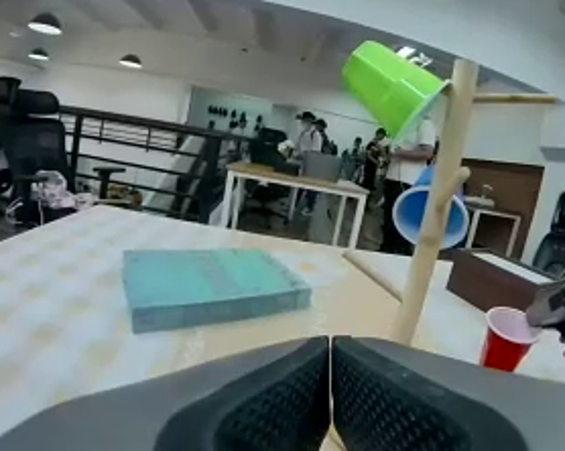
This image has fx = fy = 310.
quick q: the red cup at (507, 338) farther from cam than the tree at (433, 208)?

Yes

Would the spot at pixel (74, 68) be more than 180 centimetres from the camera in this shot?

Yes

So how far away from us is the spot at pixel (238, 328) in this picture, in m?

0.400 metres

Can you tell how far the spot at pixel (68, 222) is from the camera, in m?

0.616 metres

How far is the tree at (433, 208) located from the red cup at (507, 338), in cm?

22.6 centimetres

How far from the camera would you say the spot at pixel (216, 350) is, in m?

0.348 metres

